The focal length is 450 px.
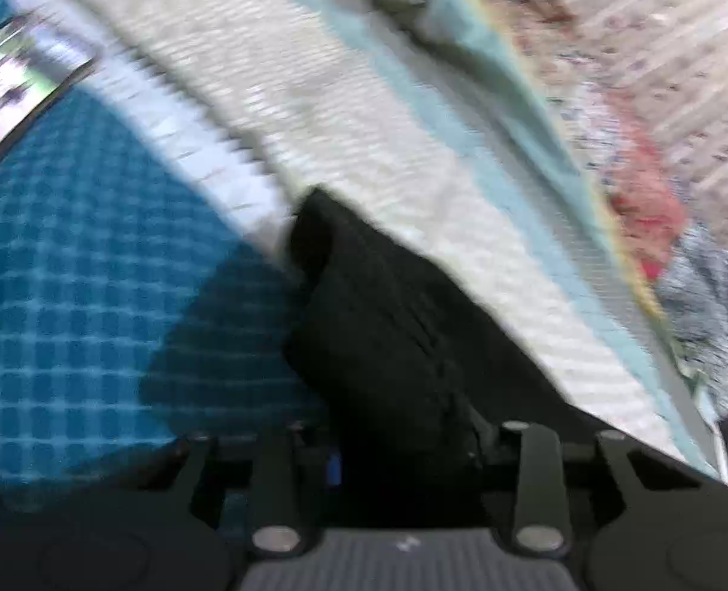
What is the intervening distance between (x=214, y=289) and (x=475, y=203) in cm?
31.5

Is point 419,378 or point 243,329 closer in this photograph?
point 419,378

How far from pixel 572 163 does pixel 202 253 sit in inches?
23.79

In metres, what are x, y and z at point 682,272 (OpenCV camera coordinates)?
(0.655, -0.051, 0.753)

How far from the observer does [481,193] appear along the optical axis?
0.46 metres

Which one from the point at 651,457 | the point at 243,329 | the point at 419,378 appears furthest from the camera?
the point at 243,329

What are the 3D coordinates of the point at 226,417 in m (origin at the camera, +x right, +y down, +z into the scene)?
(-0.052, 0.045, 0.157)

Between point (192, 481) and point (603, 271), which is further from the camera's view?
point (603, 271)

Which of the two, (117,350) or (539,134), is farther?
(539,134)

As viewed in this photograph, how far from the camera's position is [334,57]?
0.39 metres

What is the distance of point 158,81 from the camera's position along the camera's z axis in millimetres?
220

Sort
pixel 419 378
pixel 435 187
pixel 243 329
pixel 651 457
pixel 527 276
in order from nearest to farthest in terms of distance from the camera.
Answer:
pixel 651 457 → pixel 419 378 → pixel 243 329 → pixel 435 187 → pixel 527 276

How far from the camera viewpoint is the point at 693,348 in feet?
2.62

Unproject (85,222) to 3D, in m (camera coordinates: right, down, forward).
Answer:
(-0.112, -0.029, 0.152)

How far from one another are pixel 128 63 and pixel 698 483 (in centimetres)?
30.7

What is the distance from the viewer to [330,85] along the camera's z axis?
35.0 centimetres

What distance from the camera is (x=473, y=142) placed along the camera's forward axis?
1.720ft

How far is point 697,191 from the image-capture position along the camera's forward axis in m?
1.17

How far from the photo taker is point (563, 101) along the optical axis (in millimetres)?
622

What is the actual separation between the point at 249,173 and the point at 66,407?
0.15 metres

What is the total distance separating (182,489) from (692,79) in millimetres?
1532

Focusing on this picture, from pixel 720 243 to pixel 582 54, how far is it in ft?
3.16

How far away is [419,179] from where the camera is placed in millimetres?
367
